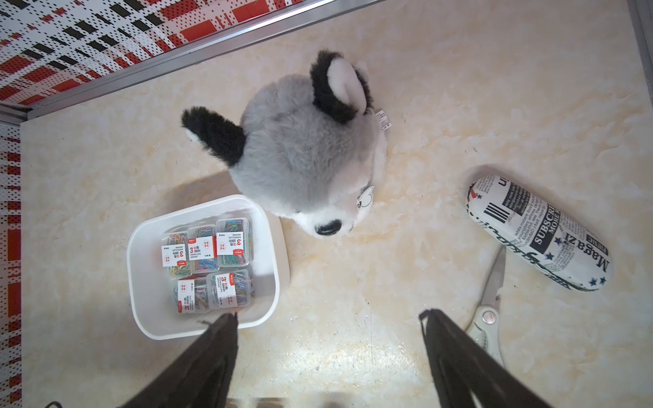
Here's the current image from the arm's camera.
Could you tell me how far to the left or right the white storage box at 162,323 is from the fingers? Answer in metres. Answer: It comes to 0.259 metres to the left.
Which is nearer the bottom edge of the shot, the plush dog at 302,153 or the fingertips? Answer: The fingertips are nearer the bottom of the shot than the plush dog at 302,153.
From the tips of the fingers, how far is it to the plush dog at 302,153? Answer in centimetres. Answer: 8.9 centimetres away.
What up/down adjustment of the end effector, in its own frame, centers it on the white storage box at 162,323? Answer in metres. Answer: Move 0.227 metres down.
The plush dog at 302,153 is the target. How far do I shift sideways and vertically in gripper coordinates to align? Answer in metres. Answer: Go 0.017 metres to the left and 0.050 metres up.
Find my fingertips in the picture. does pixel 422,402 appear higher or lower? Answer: Pixel 422,402 is lower in the picture.
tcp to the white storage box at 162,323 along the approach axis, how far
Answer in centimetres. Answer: 17.0 centimetres or so.
